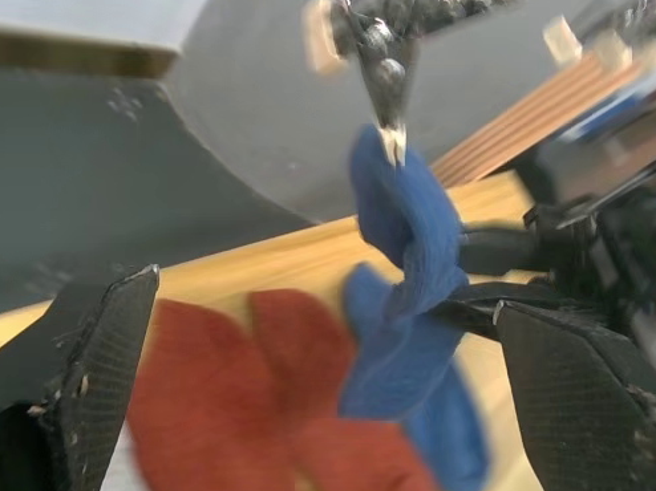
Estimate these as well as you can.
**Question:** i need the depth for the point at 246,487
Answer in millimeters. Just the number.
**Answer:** 256

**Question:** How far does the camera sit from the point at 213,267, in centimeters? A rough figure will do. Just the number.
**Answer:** 34

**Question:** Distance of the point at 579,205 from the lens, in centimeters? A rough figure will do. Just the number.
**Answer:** 23

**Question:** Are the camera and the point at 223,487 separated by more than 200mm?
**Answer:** yes

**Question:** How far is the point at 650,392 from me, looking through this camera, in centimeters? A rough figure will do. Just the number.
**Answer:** 7

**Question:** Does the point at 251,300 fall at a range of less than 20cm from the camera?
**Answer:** no

